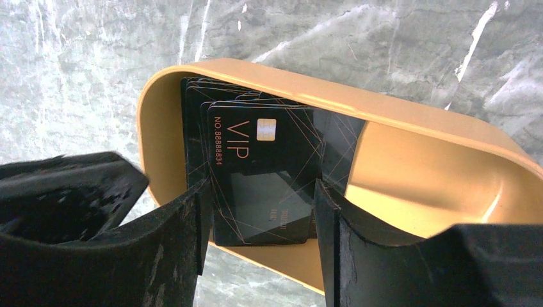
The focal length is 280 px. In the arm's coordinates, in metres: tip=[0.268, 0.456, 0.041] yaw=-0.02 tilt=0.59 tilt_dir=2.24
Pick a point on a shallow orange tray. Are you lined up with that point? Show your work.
Shallow orange tray: at (417, 173)
Where the gripper would land: (265, 187)
Offset right in the picture ≈ 0.073 m
Offset up in the picture ≈ 0.010 m
Picture right, in the arm's axes = (cos(yaw), sin(yaw)) = (cos(-0.02), sin(-0.02)) = (1.000, -0.020)
Picture up, in the arm's axes = (-sin(yaw), cos(yaw)) = (0.020, 1.000)
Move = offset right * picture right + offset up * picture up = 0.073 * (1.000, -0.020) + 0.010 * (0.020, 1.000) = (0.073, 0.009) m
New position = tip + move = (0.268, 0.456) + (0.073, 0.009) = (0.341, 0.465) m
Length of the move = sqrt(0.073^2 + 0.009^2) = 0.074 m
Lined up (within 0.02 m)? 0.074 >= 0.02, so no
